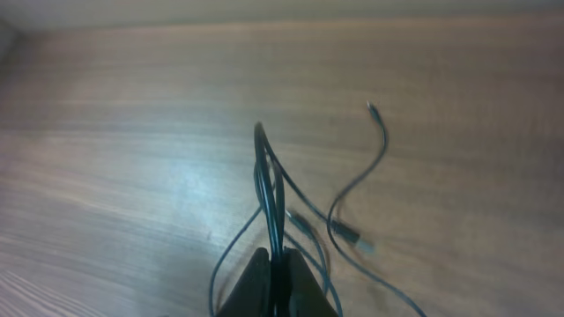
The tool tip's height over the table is 0.245 m.
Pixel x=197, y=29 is 0.000 m above the table.
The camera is 0.342 m above the table.
